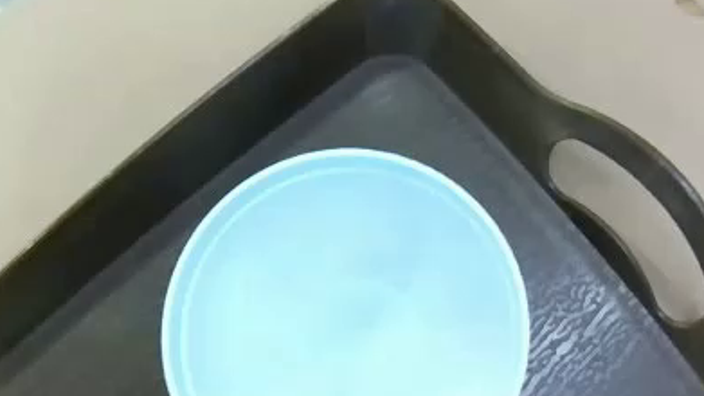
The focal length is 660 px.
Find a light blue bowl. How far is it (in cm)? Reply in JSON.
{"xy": [348, 317], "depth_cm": 19.2}
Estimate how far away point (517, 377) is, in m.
0.18
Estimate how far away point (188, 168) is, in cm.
26.2
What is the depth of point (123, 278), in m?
0.26
